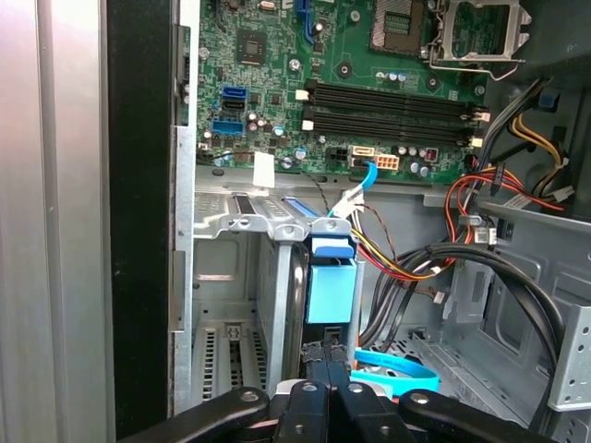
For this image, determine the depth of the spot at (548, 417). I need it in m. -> About 0.219 meters.
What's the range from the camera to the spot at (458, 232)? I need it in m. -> About 0.314 meters.
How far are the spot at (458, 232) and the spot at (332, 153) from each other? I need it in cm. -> About 13.2 centimeters.
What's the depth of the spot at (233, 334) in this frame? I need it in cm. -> About 29.9 centimeters.
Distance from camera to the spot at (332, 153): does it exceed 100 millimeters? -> Yes.
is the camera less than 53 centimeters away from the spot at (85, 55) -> Yes.
